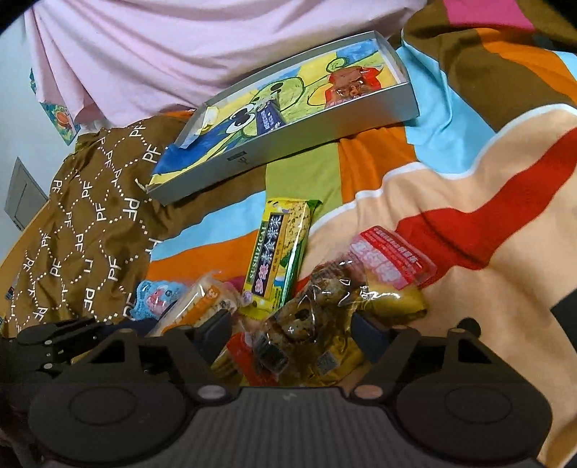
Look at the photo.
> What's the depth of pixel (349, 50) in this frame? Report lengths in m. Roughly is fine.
Approximately 0.33 metres.
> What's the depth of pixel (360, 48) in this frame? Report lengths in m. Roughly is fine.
Approximately 0.32 metres.
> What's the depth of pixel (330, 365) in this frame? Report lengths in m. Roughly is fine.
Approximately 0.15 metres.
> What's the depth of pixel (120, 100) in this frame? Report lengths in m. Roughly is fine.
Approximately 0.46 metres.
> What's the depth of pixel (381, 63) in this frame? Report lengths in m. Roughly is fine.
Approximately 0.28 metres.
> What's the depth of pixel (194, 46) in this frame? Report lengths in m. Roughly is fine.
Approximately 0.37 metres.
